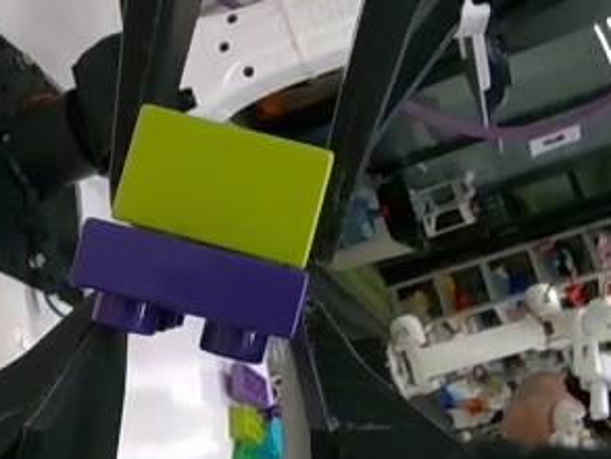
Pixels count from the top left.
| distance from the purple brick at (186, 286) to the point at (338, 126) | 5 cm |
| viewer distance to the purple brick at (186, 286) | 11 cm |
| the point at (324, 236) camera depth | 15 cm |
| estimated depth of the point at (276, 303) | 12 cm |
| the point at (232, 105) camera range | 51 cm |
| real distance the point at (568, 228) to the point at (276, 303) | 520 cm |
